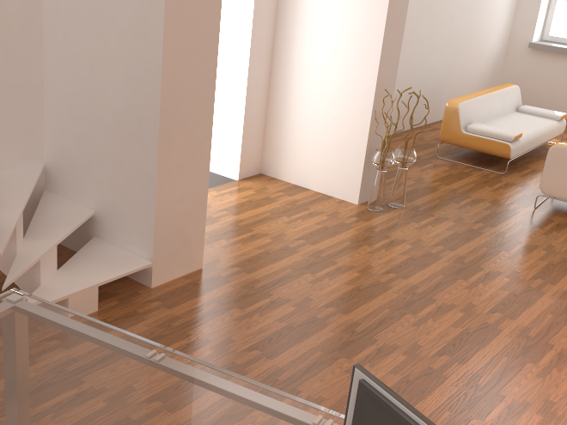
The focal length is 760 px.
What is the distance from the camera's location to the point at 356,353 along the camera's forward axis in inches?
176

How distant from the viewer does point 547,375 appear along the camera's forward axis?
4.48m

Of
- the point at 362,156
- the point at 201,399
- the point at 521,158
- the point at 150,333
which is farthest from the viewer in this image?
the point at 521,158

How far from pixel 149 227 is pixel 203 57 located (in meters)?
1.12

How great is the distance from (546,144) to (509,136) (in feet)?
6.16

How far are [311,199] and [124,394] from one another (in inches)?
180

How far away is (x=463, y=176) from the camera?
8.19m

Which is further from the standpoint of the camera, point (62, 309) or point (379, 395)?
point (62, 309)

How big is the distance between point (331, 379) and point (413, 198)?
11.3ft

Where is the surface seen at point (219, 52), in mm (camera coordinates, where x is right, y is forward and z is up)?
(-596, 7089, 1480)

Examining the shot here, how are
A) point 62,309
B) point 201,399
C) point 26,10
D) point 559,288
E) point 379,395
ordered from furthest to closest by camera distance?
point 559,288, point 26,10, point 62,309, point 201,399, point 379,395

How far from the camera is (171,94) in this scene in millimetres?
4586

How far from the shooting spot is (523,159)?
9125 mm

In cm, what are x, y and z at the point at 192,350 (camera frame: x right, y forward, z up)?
(-52, 428, -79)

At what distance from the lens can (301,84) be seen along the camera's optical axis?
7.05 m

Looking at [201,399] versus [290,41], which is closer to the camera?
[201,399]

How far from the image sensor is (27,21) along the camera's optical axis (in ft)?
16.1

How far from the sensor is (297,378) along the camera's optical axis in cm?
414

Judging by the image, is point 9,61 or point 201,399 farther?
point 9,61

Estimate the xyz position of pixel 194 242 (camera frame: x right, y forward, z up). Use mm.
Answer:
(-610, 5187, -206)

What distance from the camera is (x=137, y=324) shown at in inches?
176

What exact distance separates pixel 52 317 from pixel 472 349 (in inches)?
106

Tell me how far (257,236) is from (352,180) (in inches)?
53.0
